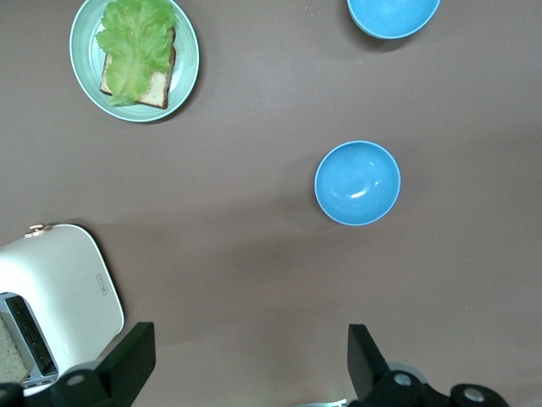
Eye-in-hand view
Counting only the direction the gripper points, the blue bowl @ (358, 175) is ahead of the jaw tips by 39.2 centimetres.
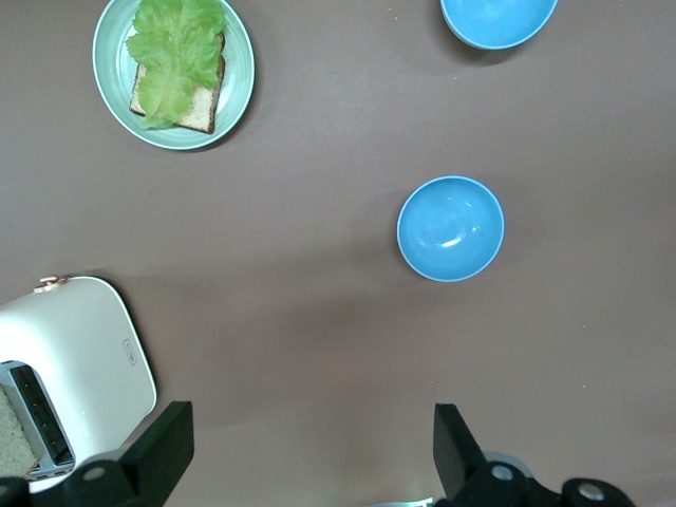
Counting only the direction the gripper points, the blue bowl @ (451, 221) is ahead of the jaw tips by 39.2 centimetres.
